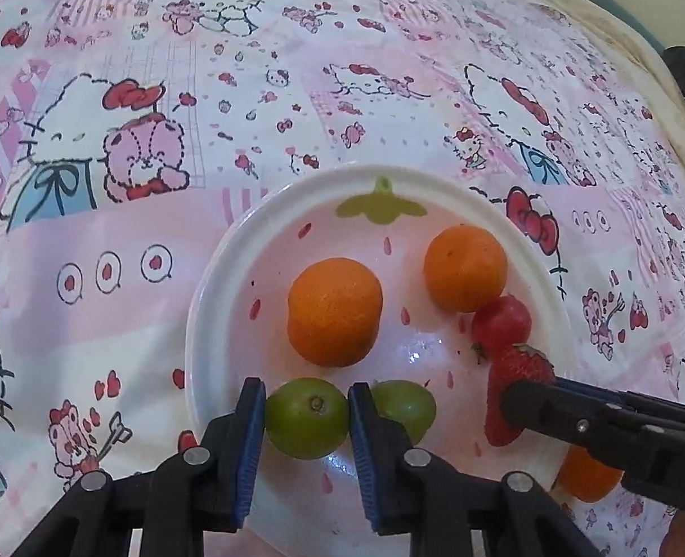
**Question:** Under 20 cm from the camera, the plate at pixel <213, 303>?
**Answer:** Yes.

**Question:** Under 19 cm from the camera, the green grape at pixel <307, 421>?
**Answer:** Yes.

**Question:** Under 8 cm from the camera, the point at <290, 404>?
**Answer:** No.

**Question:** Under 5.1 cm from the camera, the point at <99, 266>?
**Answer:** No.

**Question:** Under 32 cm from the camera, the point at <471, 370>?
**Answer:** Yes.

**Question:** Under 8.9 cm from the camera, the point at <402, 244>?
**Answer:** No.

